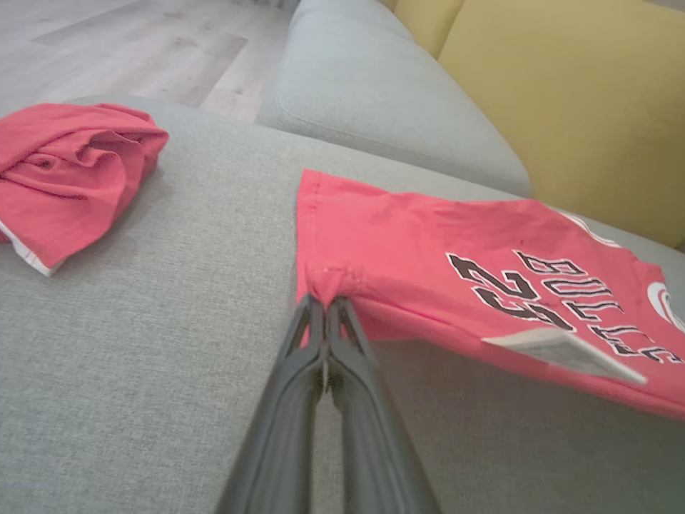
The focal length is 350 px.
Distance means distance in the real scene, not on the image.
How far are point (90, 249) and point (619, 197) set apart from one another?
2.716 ft

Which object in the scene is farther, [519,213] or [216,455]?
[519,213]

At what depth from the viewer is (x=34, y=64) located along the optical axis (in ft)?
3.801

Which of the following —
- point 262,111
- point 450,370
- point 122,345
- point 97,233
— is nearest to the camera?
point 122,345

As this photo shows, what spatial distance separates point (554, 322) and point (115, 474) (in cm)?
31.0

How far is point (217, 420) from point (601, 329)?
30.9 centimetres

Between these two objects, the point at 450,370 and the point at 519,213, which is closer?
the point at 450,370

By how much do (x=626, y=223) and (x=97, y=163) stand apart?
33.99 inches

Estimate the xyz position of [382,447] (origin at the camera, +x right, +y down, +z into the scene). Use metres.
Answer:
(0.007, 0.033, 0.059)

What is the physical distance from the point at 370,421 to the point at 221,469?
14.4 cm

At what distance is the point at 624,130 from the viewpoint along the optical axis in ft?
2.066

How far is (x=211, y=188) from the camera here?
1.021ft

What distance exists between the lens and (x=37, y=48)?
1259 millimetres

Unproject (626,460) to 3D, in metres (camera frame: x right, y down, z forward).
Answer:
(0.201, 0.144, 0.242)

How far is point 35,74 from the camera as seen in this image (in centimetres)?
110.7

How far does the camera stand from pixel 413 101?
2.487 feet

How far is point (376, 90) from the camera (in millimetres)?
740

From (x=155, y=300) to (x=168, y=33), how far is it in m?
2.157

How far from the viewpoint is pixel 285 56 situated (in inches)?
34.87

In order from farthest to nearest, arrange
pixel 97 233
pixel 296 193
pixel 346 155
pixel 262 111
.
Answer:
pixel 262 111 > pixel 346 155 > pixel 296 193 > pixel 97 233

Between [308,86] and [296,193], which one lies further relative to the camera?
[308,86]

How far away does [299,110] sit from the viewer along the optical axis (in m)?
0.624

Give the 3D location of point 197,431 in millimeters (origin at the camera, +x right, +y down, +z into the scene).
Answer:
(-77, 92, 175)
